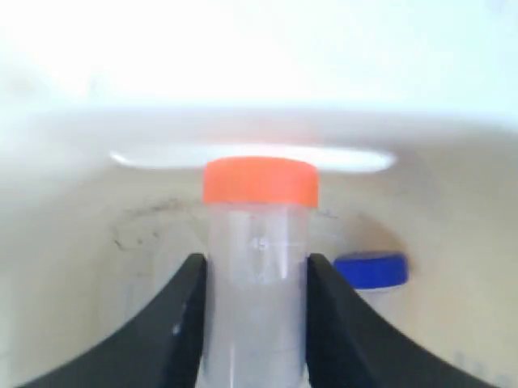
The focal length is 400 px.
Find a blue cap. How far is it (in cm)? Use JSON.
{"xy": [367, 270], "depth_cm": 20.8}
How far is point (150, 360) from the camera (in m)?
0.068
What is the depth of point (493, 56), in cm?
23.3
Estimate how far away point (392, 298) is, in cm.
22.1
